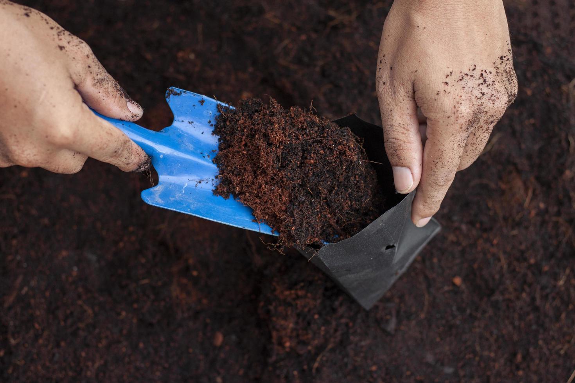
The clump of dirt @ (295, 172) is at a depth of 287 millimeters.
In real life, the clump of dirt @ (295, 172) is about 100 millimeters long.
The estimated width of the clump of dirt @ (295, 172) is 64 millimeters.
